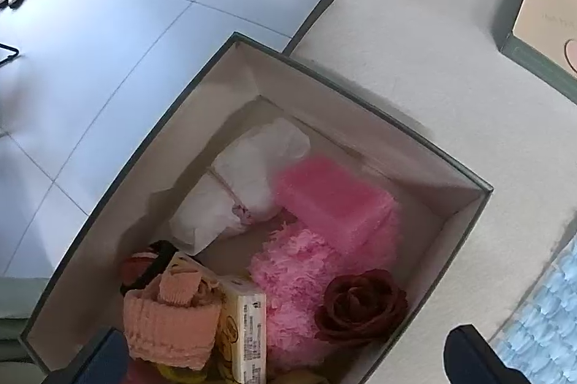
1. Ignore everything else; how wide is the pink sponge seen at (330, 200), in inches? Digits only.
1.8
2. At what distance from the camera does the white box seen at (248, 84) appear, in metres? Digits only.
0.300
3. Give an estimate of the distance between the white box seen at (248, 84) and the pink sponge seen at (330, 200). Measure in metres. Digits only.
0.135
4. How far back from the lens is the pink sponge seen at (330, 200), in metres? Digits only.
0.233
